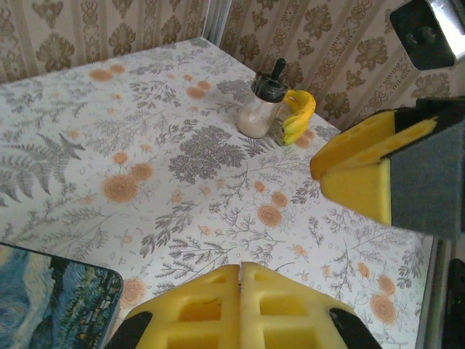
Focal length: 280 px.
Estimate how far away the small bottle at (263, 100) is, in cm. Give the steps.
Real span ≈ 14.9 cm
Opposite edges: (248, 136), (281, 58)
Apparent span = √((281 − 248)² + (136 − 58)²) = 85 px
Distance = focal length × real span ÷ apparent span = 280 × 14.9 ÷ 85 = 49.1 cm
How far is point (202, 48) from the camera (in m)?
0.722
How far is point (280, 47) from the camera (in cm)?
71.5
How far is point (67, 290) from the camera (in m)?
0.226
